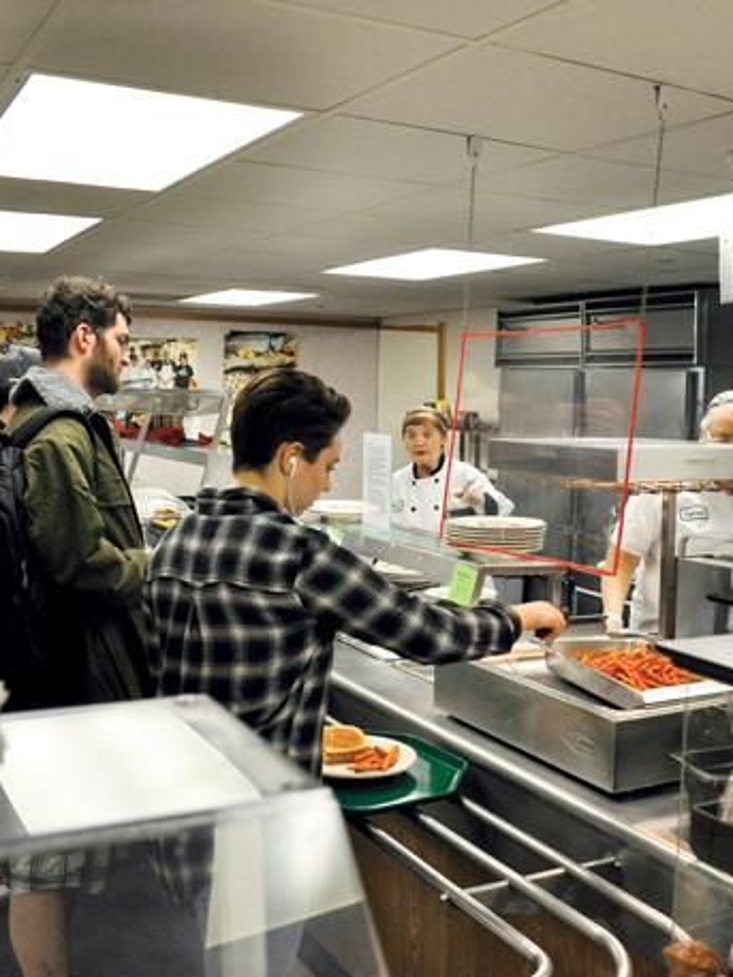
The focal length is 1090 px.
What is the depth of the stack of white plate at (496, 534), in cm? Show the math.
Edges: (445, 527), (546, 537)
Actual size ≈ 27.1 cm
Size in the image = √((546 − 445)² + (537 − 527)²) = 101 px
Depth = focal length × actual size / size in the image = 1090 × 27.1 / 101 = 292.5 cm
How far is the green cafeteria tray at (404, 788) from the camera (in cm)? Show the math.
Edges: (328, 784), (464, 758)
Actual size ≈ 30.4 cm
Size in the image = √((464 − 328)² + (784 − 758)²) = 138 px
Depth = focal length × actual size / size in the image = 1090 × 30.4 / 138 = 240.1 cm
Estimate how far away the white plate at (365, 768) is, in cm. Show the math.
Edges: (322, 767), (416, 751)
Actual size ≈ 21.0 cm
Size in the image = √((416 − 322)² + (767 − 751)²) = 95 px
Depth = focal length × actual size / size in the image = 1090 × 21.0 / 95 = 240.9 cm
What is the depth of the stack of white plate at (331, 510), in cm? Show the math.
Edges: (308, 511), (363, 512)
Actual size ≈ 19.6 cm
Size in the image = √((363 − 308)² + (512 − 511)²) = 55 px
Depth = focal length × actual size / size in the image = 1090 × 19.6 / 55 = 388.4 cm
